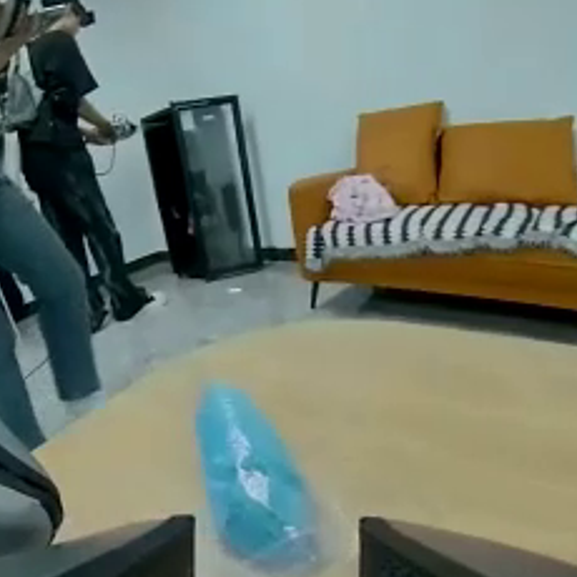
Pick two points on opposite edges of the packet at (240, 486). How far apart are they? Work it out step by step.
True span ≈ 5.2 cm
Edges: (205, 504), (295, 459)
Apparent span = √((295 - 205)² + (504 - 459)²) = 101 px
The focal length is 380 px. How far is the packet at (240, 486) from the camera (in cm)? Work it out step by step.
Distance = focal length × true span / apparent span = 380 × 5.2 / 101 = 19.6 cm
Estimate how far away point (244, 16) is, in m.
1.773
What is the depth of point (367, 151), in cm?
152.3
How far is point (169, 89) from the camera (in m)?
2.333
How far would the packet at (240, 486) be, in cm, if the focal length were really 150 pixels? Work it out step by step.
Distance = focal length × true span / apparent span = 150 × 5.2 / 101 = 7.7 cm
